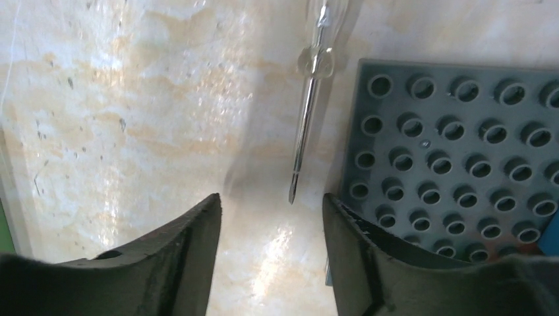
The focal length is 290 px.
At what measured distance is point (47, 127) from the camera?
0.152 meters

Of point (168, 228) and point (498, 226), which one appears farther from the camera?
point (498, 226)

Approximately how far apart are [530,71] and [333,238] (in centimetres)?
10.2

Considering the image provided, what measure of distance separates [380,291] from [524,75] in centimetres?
10.4

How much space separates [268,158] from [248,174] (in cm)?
1.5

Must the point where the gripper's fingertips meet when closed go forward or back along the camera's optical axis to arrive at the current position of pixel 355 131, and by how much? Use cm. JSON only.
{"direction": "back", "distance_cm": 2.0}

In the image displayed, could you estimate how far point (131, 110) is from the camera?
141 millimetres

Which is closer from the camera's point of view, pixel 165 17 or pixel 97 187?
pixel 165 17

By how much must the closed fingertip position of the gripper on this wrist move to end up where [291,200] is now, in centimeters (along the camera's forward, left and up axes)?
(0.5, -1.0, -0.1)

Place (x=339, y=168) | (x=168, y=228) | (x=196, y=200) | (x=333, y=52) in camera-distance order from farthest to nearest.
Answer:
(x=196, y=200)
(x=339, y=168)
(x=333, y=52)
(x=168, y=228)

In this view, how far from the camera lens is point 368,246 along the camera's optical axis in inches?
3.16

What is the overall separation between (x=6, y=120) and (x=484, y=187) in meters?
0.246

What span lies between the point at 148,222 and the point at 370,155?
0.449ft

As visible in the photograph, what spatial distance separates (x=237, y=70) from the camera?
125mm

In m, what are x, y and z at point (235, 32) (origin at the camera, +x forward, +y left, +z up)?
(0.118, 0.018, 0.053)

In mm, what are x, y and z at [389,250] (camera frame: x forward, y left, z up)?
(77, -30, -24)

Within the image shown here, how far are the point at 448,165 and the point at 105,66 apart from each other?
0.165 m

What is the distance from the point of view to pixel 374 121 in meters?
0.125

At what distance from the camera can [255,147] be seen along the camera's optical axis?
0.466 feet

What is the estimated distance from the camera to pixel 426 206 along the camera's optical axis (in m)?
0.139

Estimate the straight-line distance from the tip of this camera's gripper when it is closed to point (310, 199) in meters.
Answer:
0.020

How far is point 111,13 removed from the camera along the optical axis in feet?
0.396

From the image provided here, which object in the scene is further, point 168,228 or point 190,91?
point 190,91

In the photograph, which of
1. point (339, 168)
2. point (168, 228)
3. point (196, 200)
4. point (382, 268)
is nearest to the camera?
point (382, 268)

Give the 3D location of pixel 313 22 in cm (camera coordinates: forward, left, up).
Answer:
(11.3, -1.3, 5.5)

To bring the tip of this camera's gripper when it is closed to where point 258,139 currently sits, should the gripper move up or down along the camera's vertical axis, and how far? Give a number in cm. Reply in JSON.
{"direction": "up", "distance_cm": 3.1}

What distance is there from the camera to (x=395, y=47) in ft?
0.372
